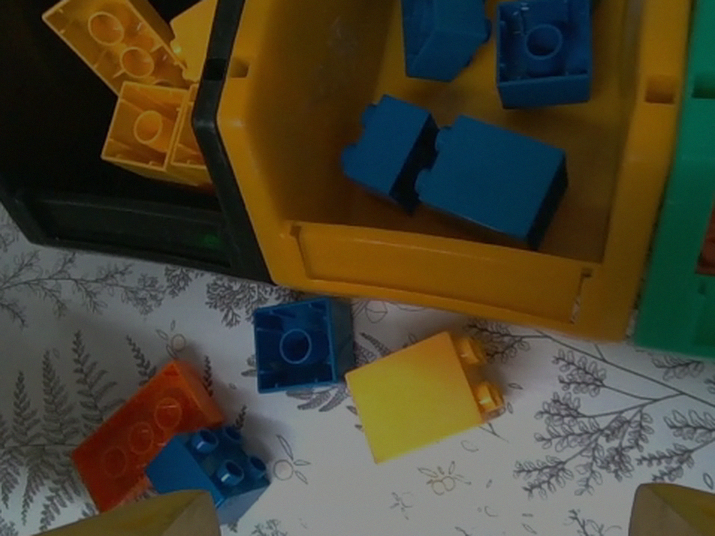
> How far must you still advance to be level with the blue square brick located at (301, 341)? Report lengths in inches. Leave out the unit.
4.8
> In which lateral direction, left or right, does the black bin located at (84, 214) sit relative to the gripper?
left
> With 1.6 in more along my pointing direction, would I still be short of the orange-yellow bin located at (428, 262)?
yes
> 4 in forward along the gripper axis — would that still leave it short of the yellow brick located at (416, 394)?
no
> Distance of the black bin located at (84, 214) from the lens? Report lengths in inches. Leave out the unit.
8.8
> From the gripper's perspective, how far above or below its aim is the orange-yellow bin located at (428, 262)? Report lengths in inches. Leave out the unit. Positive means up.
0.1
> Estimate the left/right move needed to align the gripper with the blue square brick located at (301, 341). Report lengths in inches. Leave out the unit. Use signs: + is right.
-1.7
